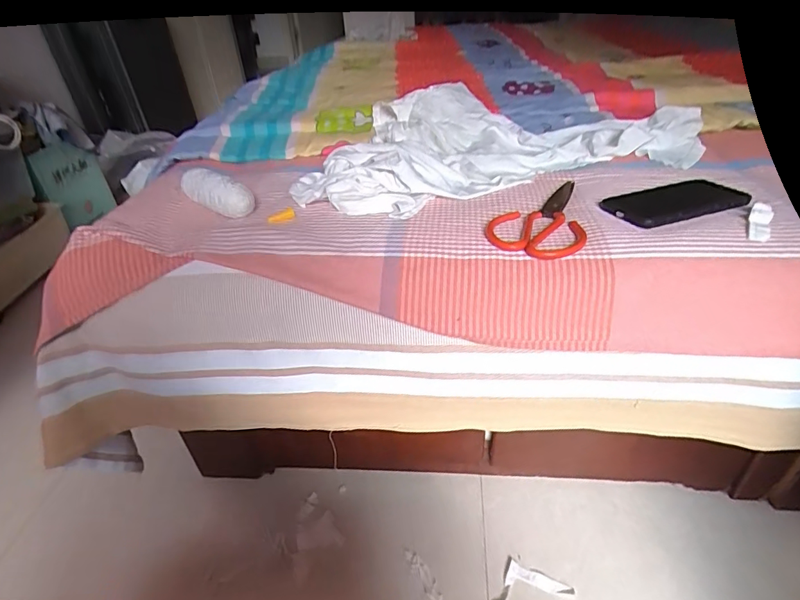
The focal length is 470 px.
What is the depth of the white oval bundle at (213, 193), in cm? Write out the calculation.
Opposite edges: (182, 174), (253, 210)
Real size across the view: about 11.0 cm
Size in the image = sqrt((253 - 182)^2 + (210 - 174)^2) = 80 px
Distance = focal length * real size / size in the image = 470 * 11.0 / 80 = 64.6 cm
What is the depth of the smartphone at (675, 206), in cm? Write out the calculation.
Opposite edges: (599, 206), (751, 197)
Real size across the view: about 19.0 cm
Size in the image = sqrt((751 - 599)^2 + (206 - 197)^2) = 152 px
Distance = focal length * real size / size in the image = 470 * 19.0 / 152 = 58.8 cm
